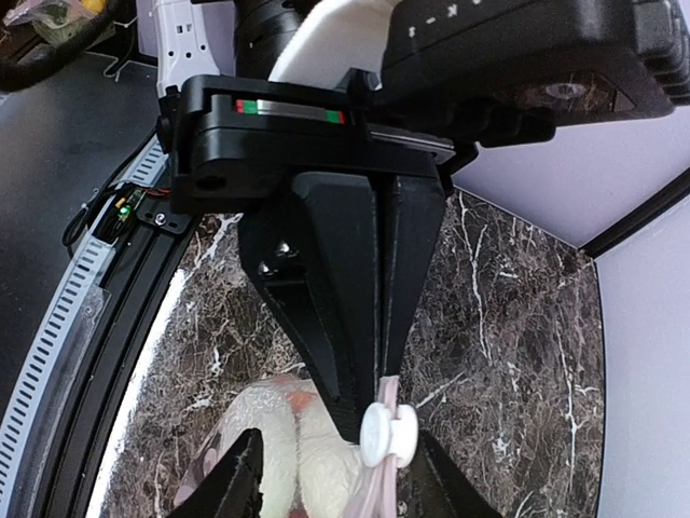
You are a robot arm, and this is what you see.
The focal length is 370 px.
* **straight-line distance point <197, 46> to point <409, 19> (cm):** 34.7
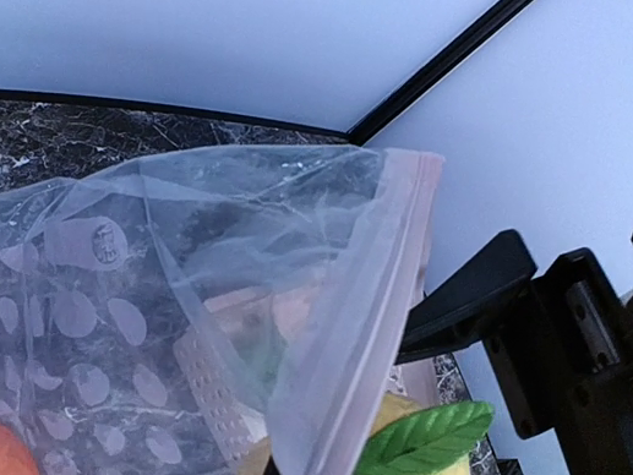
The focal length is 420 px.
* **straight-line distance point <612, 353> to point <307, 77> (cm):** 60.1
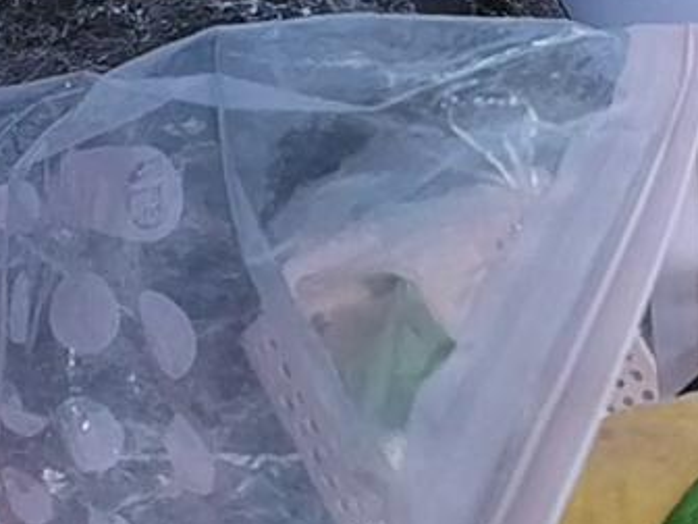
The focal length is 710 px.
* **straight-line distance point <167, 77> to point <177, 367> (cm):** 16.3
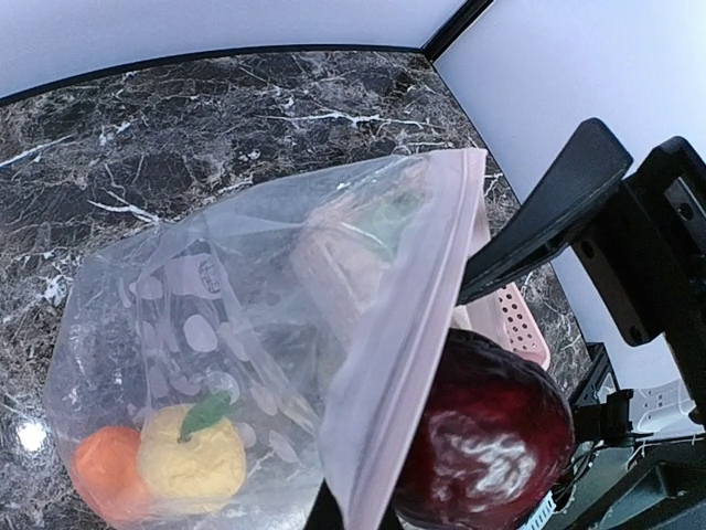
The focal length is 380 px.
* **straight-line distance point <584, 250> to point <172, 319> (cm):** 29.9
